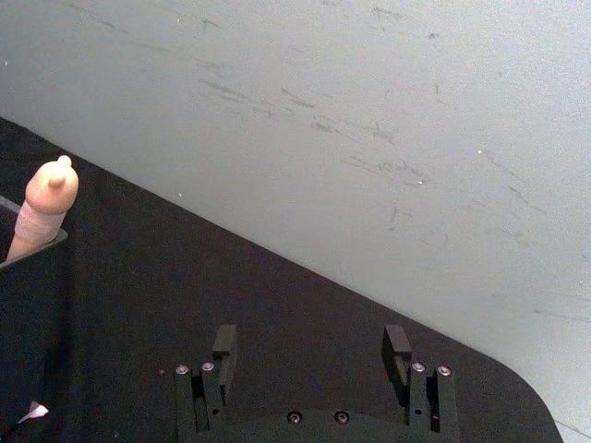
Prompt: If you measured from the camera, would the point at column 535, row 201 or the point at column 258, row 249 be closer? Answer in a sentence.
Response: Measured from the camera, the closer of the point at column 535, row 201 and the point at column 258, row 249 is the point at column 535, row 201.

Prompt: Find the depth of the point at column 360, row 308. Answer in a sentence.
Response: The camera is separated from the point at column 360, row 308 by 408 millimetres.

Prompt: How far is the point at column 360, row 308 away from the point at column 441, row 214? Answer in a sentence.
Response: distance from the point at column 360, row 308 to the point at column 441, row 214 is roughly 136 millimetres

